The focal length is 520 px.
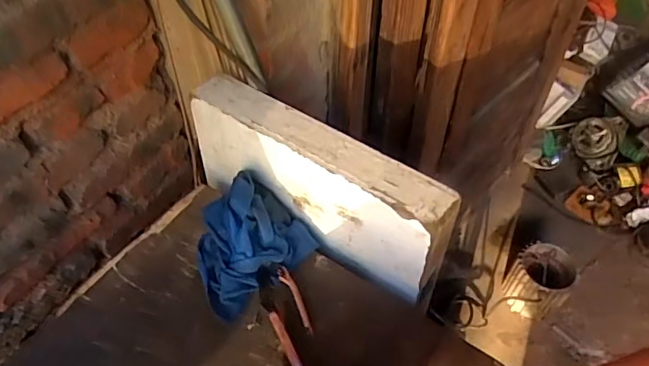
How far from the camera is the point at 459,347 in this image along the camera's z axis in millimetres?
551

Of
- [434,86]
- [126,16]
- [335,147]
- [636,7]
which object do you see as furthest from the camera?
[636,7]

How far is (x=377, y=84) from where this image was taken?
87.7 centimetres

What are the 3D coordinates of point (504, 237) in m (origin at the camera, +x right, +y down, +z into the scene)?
(0.458, 0.138, 1.328)

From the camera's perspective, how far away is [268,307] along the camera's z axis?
0.566 m

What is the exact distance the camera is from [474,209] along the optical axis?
1396 millimetres

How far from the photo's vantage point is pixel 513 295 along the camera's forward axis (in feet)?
3.935

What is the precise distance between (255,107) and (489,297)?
0.895 m

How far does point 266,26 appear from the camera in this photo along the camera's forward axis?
657mm

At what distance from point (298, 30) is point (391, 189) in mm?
291

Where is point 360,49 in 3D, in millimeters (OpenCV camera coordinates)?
(55, -202, 795)

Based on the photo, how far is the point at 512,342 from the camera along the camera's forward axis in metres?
1.233

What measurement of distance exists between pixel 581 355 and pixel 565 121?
57.0 centimetres

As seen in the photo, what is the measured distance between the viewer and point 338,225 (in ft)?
2.024

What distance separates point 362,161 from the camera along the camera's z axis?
22.51 inches

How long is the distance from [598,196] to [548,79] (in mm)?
378

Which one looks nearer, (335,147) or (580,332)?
(335,147)

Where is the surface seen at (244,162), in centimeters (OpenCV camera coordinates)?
(-10.0, -2.5, 65.1)

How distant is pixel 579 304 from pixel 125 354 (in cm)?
109.2

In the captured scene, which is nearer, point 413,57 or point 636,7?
point 413,57

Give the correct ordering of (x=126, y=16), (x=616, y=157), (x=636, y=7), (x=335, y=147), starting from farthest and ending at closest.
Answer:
1. (x=616, y=157)
2. (x=636, y=7)
3. (x=126, y=16)
4. (x=335, y=147)

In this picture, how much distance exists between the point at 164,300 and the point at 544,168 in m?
1.126

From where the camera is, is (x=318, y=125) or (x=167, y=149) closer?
(x=318, y=125)
